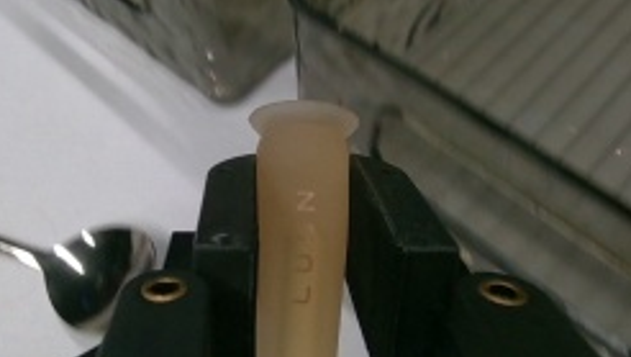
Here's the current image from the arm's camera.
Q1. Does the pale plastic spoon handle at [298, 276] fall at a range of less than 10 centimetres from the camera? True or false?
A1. True.

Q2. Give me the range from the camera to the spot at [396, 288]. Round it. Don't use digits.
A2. Seven centimetres.

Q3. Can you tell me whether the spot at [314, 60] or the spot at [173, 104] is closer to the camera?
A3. The spot at [314, 60].

